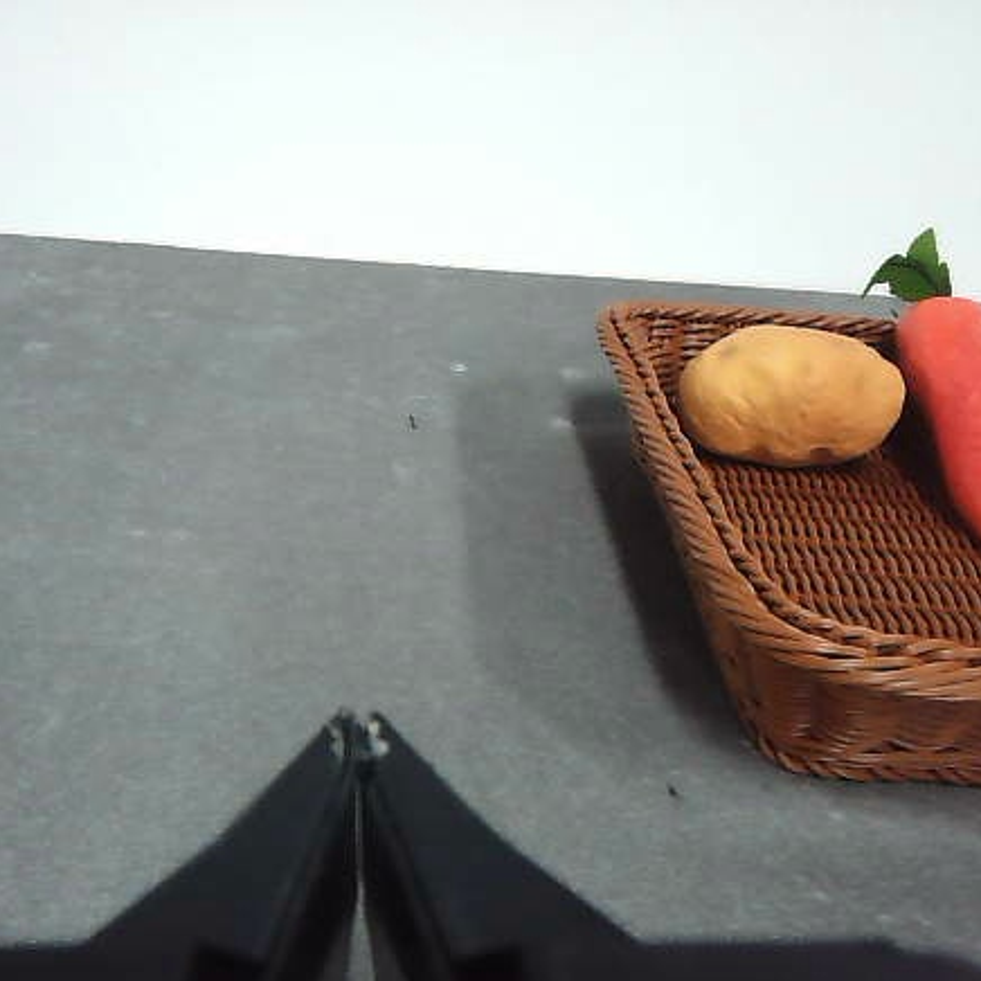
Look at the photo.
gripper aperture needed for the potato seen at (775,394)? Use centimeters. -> around 6 centimeters
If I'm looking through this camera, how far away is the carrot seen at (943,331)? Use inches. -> around 18 inches
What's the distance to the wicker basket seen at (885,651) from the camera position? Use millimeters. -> around 258 millimeters
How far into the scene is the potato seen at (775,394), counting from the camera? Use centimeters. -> around 43 centimeters
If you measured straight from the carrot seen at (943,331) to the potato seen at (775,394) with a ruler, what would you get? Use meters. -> around 0.09 meters
